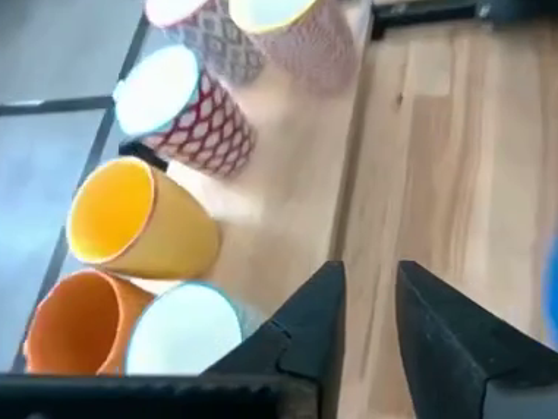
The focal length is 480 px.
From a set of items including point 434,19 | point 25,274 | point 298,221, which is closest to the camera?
point 298,221

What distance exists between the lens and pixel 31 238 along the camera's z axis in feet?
6.713

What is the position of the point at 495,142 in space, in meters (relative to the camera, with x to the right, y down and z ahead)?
(0.190, -0.058, 0.395)

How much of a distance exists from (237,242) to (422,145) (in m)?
0.190

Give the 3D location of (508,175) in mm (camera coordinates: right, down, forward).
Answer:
(194, -29, 379)

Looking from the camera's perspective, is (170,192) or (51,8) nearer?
(170,192)

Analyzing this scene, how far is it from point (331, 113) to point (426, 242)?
14.5 centimetres

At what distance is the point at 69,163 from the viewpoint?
2113 mm

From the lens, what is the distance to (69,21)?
257.2cm

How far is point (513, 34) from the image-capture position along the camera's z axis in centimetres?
42.3

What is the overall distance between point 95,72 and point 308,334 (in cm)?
245.9

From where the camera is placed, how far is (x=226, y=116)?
16.00 inches

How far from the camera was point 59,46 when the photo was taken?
2.524m

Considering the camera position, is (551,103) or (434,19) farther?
(434,19)

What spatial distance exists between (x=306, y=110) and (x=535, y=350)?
1.318 ft

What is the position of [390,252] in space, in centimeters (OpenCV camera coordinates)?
(9.8, 3.8, 40.6)

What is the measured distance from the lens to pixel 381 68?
1.580 ft

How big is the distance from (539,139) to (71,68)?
7.978 feet

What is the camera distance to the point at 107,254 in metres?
0.372

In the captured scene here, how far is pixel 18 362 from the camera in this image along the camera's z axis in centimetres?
181.7

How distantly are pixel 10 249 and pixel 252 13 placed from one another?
2041 mm

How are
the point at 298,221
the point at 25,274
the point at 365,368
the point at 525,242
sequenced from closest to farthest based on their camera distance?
1. the point at 525,242
2. the point at 365,368
3. the point at 298,221
4. the point at 25,274
